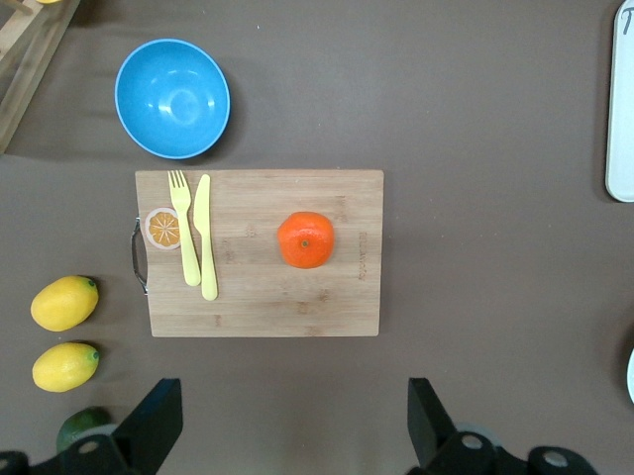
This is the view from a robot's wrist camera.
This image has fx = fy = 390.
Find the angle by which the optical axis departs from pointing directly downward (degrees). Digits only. 11
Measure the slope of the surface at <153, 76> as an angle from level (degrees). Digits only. 43
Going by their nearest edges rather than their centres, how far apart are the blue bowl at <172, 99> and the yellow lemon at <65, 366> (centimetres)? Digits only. 28.9
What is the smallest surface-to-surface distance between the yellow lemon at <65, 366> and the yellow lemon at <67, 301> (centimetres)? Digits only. 3.0
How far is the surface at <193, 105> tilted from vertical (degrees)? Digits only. 87
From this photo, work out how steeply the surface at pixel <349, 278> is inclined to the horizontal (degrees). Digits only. 1
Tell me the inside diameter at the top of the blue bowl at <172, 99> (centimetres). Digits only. 12.3
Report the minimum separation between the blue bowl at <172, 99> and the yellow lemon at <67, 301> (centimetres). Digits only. 19.7
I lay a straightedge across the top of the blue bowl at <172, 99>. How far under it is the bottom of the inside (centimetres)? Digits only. 4.1
